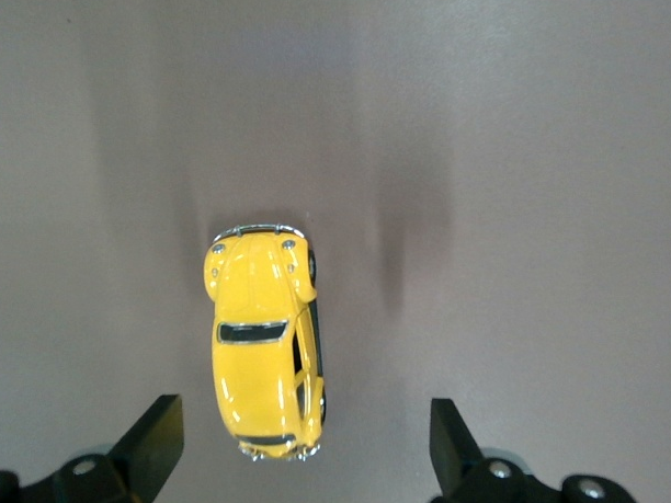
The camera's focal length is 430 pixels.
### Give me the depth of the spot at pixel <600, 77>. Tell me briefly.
16.3cm.

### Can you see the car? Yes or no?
yes

